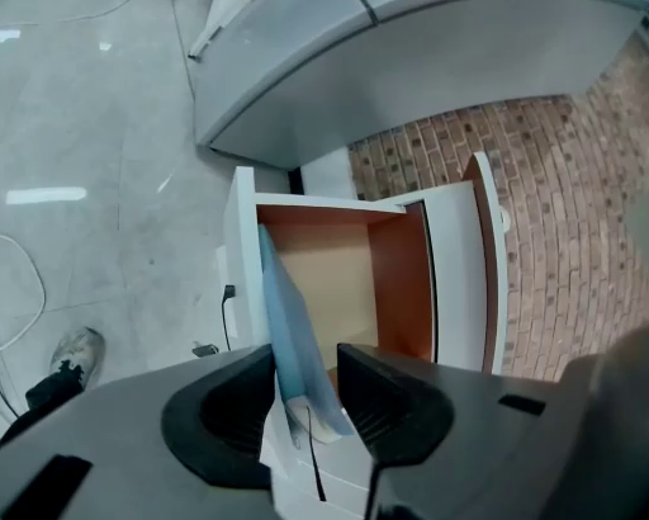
> Note to self: check how much farther pixel (221,182) is from the camera than pixel (364,216). (Unit: cm) Reply in plain English.
Looks like 31.3 centimeters.
> What's the camera's distance to pixel (380,240)? (Unit: cm) Reply in plain English.
36.4 centimeters from the camera.
> Between pixel (269,150) and pixel (165,214), which is nearer the lens? Reply in plain English.
The nearer one is pixel (165,214).
> whether pixel (440,351) is farther from the viewer than pixel (340,146)
Answer yes or no.
No
> what is distance between pixel (364,216) and pixel (165,214)
(Unit: cm) Reply in plain English.
My estimate is 56.6 centimeters.
> need distance pixel (340,146) to pixel (440,351)
(Unit: cm) Reply in plain English.
Straight line: 84.4 centimeters.
